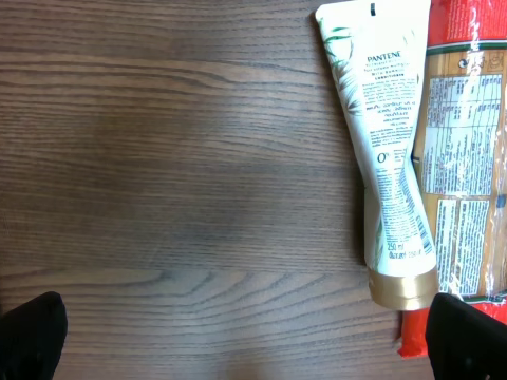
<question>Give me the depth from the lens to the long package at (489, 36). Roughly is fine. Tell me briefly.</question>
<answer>The camera is 0.22 meters from the long package at (489, 36).</answer>
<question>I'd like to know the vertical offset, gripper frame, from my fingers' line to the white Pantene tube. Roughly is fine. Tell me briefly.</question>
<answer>About 0.07 meters up.</answer>
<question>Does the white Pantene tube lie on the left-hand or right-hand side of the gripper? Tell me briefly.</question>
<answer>I'm going with right.</answer>
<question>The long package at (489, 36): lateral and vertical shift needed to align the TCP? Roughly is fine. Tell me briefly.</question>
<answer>Just 0.16 meters to the right and 0.07 meters up.</answer>
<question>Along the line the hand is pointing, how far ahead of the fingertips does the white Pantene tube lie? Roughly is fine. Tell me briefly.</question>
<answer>That'd be 0.17 meters.</answer>
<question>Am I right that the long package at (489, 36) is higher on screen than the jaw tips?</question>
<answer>Yes.</answer>
